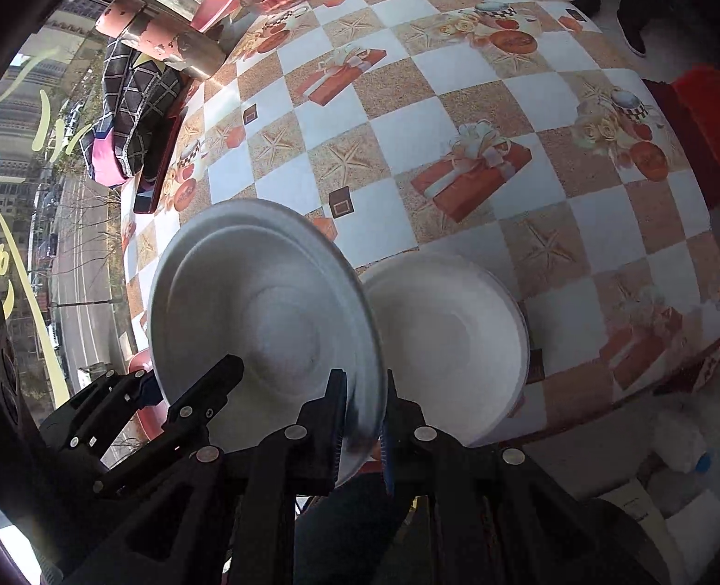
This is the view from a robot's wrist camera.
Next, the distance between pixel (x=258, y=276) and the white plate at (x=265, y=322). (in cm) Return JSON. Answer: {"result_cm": 2.8}
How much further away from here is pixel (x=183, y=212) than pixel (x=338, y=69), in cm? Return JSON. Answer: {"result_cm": 6.7}
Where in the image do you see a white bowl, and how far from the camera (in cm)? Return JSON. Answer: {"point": [451, 345], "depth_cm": 19.6}
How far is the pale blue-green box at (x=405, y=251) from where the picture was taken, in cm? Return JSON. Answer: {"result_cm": null}
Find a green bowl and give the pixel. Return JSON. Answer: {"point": null}
